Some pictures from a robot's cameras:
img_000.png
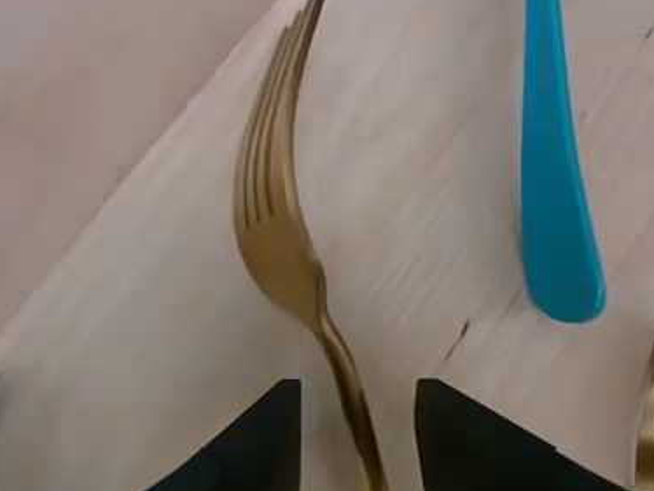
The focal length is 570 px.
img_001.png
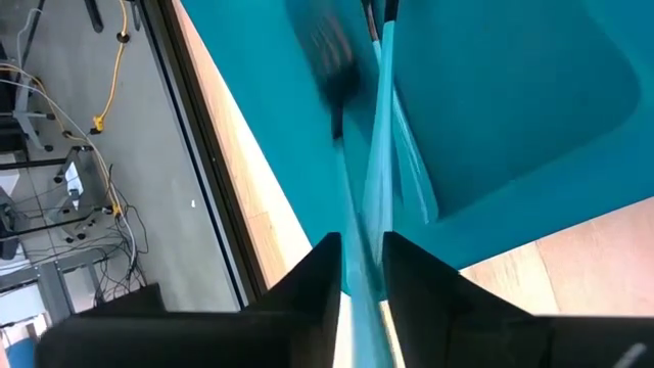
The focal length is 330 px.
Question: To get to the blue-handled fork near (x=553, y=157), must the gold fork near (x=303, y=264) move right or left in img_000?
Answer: right

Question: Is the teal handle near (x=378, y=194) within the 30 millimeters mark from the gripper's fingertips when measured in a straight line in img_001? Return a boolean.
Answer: true

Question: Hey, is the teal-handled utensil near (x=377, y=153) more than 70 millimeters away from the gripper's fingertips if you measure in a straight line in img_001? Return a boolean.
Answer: false

